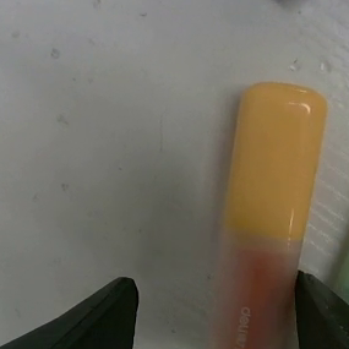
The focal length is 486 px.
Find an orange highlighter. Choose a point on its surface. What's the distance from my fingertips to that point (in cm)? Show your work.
Where the fingertips would meet: pixel (215, 286), depth ≈ 14.9 cm
Orange highlighter: pixel (261, 282), depth ≈ 13.9 cm
Forward = object depth - fingertip depth = 13.9 - 14.9 = -1.0 cm
Right of the fingertips ≈ 1.3 cm
Down from the fingertips ≈ -0.2 cm
Distance = sqrt(forward^2 + right^2 + down^2) = sqrt((-1.0)^2 + 1.3^2 + (-0.2)^2) = 1.7 cm
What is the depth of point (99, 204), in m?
0.153
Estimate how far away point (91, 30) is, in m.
0.144
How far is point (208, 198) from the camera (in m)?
0.150
